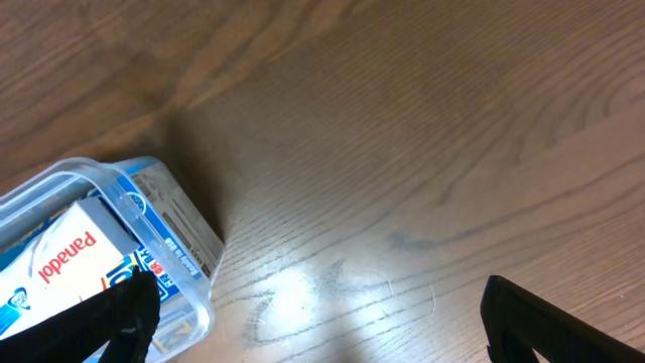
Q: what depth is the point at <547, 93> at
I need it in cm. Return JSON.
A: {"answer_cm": 27.8}
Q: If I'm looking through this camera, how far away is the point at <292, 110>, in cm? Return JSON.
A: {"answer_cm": 27.1}
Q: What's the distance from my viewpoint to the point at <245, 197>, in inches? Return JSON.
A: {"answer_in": 11.3}
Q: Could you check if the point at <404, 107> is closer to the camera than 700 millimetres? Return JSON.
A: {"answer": true}
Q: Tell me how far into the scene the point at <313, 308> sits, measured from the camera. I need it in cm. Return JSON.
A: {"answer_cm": 31.5}
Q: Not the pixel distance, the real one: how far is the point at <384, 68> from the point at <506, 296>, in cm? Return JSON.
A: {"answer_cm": 22.0}
